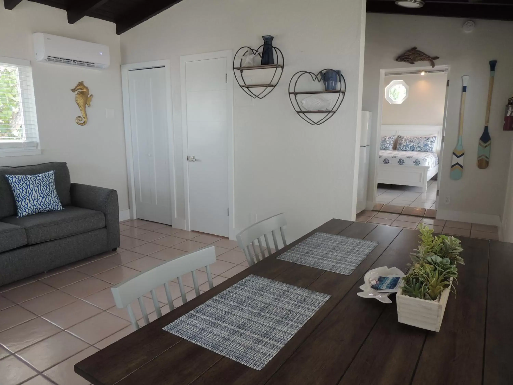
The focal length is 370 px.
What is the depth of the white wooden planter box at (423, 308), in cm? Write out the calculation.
Endpoints: (395, 296), (445, 309)
Actual span ≈ 15.6 cm
Span in the image = √((445 − 395)² + (309 − 296)²) = 52 px
Distance = focal length × actual span / span in the image = 370 × 15.6 / 52 = 111.0 cm
